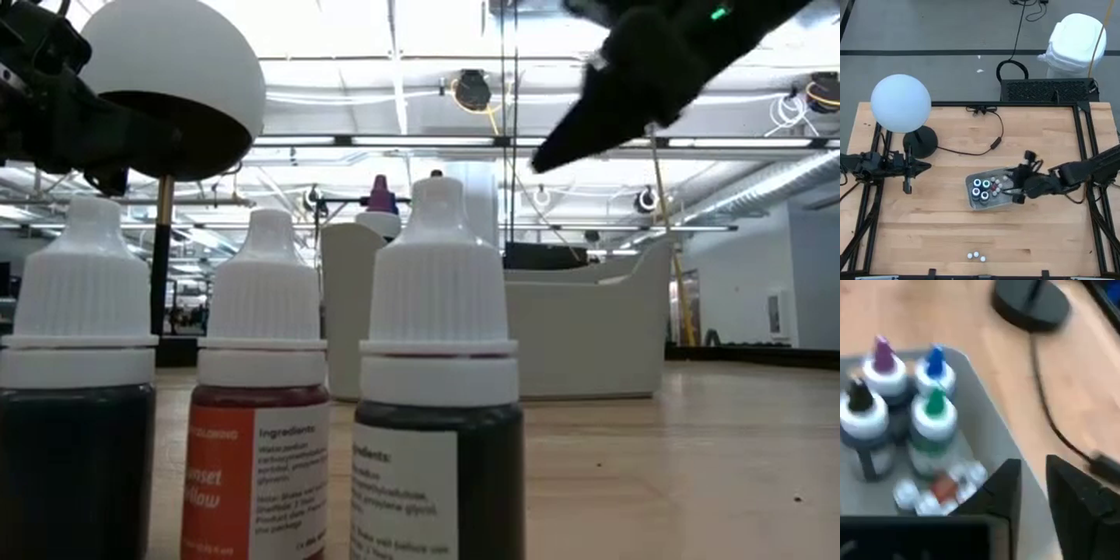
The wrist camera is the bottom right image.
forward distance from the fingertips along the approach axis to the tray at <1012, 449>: 8.8 cm
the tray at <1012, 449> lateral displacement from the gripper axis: 0.9 cm left
